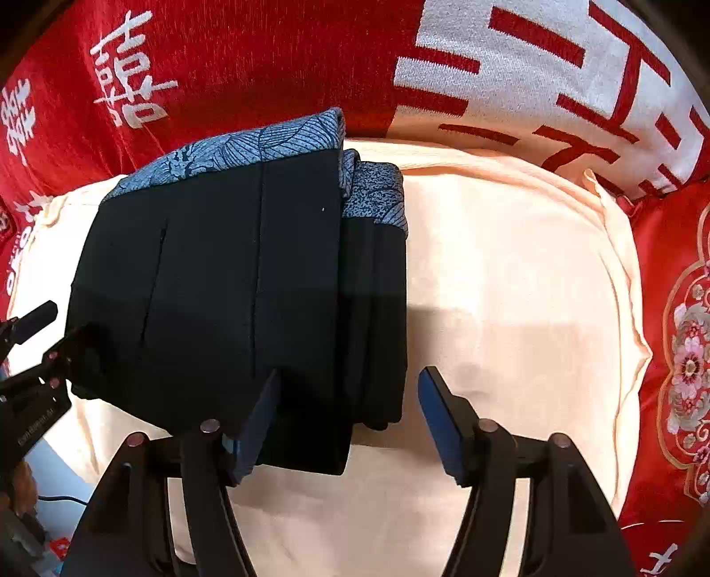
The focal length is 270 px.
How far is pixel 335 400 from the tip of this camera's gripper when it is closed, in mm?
16

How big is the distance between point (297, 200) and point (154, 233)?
9.9 centimetres

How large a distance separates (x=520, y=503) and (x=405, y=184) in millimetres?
291

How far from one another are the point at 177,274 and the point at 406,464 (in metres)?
0.19

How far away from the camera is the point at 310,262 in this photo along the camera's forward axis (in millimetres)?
125

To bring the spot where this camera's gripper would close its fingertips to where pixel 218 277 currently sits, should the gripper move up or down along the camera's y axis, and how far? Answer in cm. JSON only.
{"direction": "up", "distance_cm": 4.9}

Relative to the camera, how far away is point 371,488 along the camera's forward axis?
165mm

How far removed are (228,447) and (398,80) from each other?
229mm

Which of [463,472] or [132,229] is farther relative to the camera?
[132,229]

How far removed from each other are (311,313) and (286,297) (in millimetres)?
14

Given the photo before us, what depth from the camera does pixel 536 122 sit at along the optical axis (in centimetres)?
14.7

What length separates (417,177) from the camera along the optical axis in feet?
0.69

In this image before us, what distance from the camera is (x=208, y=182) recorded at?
14.2 centimetres

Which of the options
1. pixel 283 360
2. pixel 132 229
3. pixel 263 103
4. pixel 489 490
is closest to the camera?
pixel 489 490

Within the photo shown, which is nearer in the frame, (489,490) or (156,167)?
(489,490)

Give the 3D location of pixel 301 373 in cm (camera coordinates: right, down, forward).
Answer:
(-2.1, 3.1, 11.6)

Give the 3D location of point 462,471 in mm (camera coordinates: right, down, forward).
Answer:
(32, 48, 62)

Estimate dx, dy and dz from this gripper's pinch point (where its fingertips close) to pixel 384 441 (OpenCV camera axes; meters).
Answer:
(0.023, 0.060, 0.041)

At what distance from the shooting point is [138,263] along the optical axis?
0.442 feet

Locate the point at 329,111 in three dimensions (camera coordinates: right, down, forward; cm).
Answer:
(-1.1, -10.4, 12.4)

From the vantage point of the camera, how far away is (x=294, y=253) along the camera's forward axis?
0.13 m

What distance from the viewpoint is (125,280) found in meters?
0.13

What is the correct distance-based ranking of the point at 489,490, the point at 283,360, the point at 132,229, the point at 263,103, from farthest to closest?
the point at 263,103, the point at 132,229, the point at 283,360, the point at 489,490

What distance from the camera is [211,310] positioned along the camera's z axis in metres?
0.12

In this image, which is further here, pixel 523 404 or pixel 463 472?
pixel 523 404

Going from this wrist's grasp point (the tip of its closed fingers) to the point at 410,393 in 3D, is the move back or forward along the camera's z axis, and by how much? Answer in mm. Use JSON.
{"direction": "forward", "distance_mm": 48}

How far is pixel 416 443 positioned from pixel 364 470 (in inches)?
1.65
